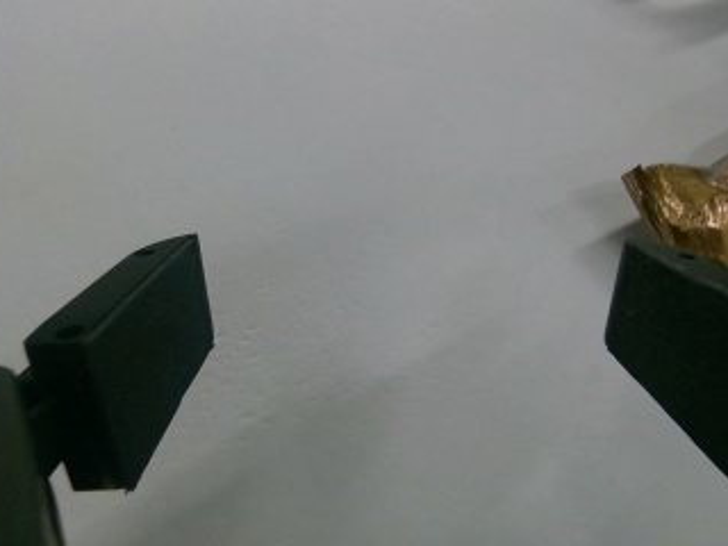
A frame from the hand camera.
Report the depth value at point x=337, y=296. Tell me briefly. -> The depth is 16.3 centimeters.
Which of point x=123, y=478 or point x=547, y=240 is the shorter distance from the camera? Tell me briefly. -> Pretty sure it's point x=123, y=478.
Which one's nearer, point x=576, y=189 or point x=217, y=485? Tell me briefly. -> Point x=217, y=485.
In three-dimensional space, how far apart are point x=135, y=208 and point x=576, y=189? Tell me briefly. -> Around 17.3 centimeters.
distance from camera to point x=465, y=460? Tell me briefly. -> About 13.4 centimeters from the camera.
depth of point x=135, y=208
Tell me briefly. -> That's 18.0 centimeters.
